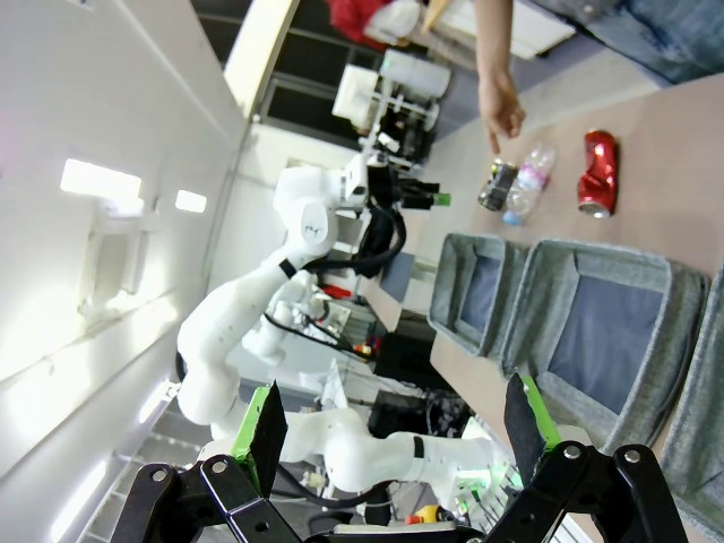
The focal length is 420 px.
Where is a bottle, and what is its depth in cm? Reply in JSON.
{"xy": [532, 180], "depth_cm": 71.6}
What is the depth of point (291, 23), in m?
4.14
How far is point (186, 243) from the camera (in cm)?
389.2
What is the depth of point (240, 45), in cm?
391.6
